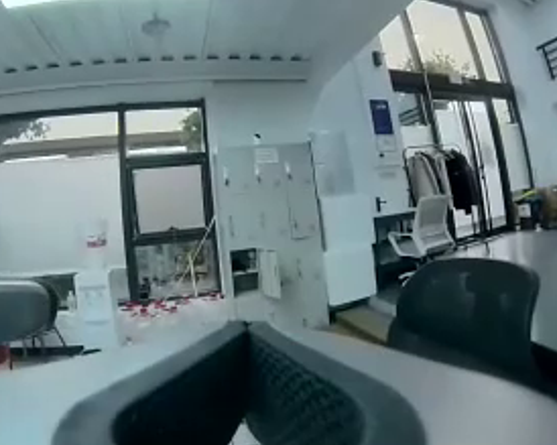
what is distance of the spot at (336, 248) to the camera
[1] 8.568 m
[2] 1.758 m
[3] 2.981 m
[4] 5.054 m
3
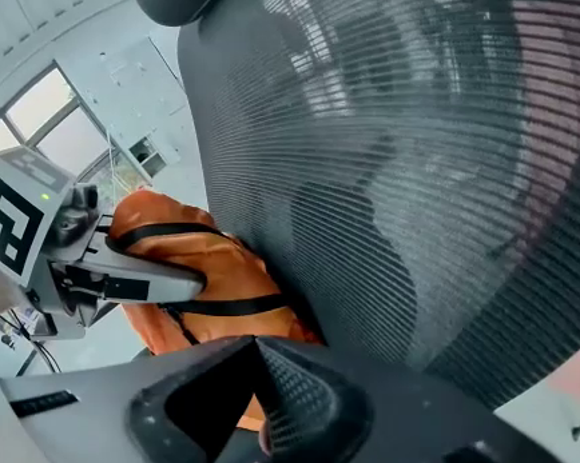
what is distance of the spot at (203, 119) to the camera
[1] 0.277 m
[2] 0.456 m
1
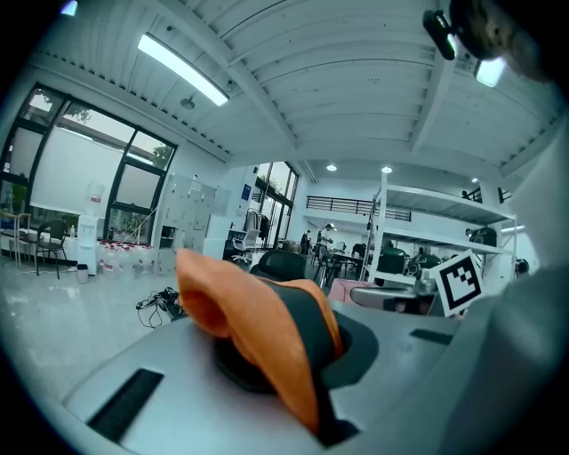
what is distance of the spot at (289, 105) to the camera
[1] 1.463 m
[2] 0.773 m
1
